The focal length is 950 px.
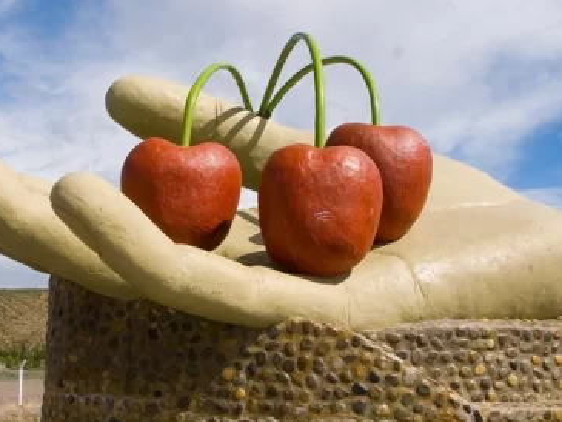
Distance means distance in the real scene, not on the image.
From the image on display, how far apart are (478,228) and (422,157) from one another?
81cm

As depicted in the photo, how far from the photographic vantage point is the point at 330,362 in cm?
701

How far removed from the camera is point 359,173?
7357 millimetres

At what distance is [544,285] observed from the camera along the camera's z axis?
26.3 ft

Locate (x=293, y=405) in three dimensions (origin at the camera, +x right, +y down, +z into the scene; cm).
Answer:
(9, 143, 695)

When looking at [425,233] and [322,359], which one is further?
[425,233]

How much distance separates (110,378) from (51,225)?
1.37 metres

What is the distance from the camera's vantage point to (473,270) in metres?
7.75

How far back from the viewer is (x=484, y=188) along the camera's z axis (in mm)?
9551

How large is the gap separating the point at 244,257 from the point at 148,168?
1137mm

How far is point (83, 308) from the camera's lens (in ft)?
25.8

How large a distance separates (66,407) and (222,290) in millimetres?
2043

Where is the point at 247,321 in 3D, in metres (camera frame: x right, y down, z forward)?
(-0.25, 0.81, 7.01)

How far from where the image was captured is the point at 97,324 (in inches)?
304

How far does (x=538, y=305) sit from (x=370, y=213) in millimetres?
1781

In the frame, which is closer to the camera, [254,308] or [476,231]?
[254,308]

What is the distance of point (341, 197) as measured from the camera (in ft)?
23.8

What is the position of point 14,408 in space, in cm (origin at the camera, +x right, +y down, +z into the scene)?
(-744, 552, 2602)

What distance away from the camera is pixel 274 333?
7.08m

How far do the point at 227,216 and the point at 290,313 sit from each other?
113cm
